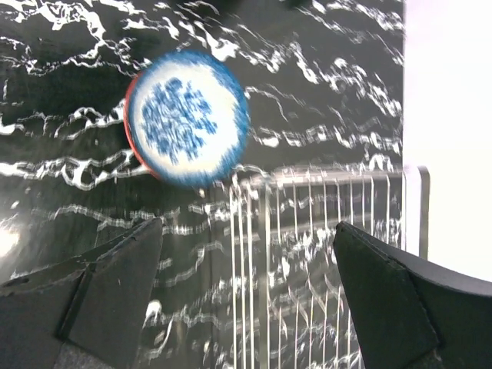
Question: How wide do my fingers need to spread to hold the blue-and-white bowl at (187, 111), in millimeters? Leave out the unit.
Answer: 116

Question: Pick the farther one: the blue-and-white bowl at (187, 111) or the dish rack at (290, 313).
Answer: dish rack

